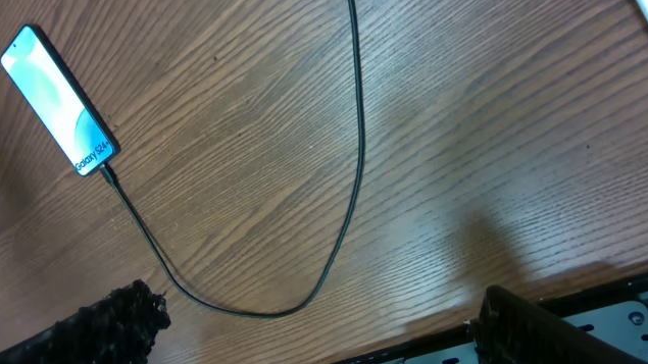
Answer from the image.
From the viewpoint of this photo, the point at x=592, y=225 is 26.3 cm away.
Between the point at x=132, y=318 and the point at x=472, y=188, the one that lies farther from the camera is the point at x=472, y=188.
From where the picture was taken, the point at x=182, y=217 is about 37.9 cm away.
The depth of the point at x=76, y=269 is 46.7 cm.
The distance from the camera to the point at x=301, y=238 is 34.2 cm.
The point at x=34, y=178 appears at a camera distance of 42.9 cm.
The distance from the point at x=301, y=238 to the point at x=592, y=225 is 25.1 cm.
